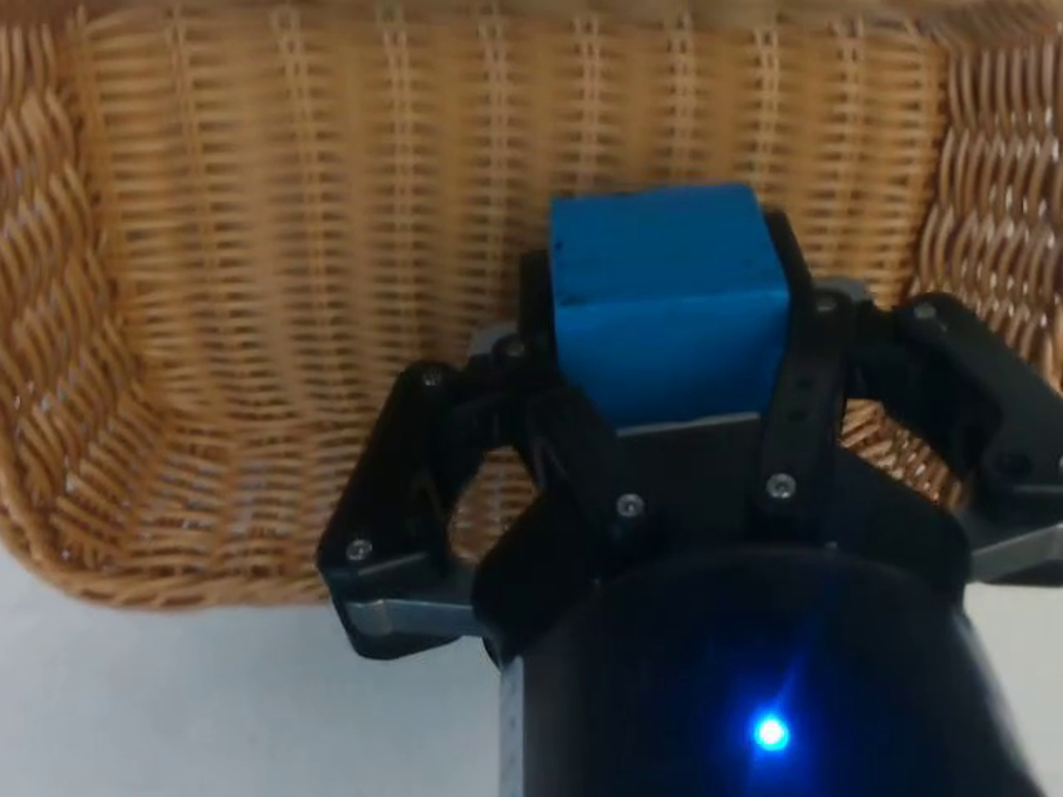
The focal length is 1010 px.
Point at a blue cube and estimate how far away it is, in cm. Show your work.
Pixel: (665, 299)
Endpoints: (554, 319), (789, 296)
Span in pixels = √((789 − 554)² + (319 − 296)²) = 236 px
True span ≈ 4.2 cm
Depth = focal length × true span ÷ span in pixels = 1010 × 4.2 ÷ 236 = 18.0 cm
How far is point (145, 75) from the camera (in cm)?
26.2
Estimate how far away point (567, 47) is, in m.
0.27
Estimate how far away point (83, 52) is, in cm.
25.8
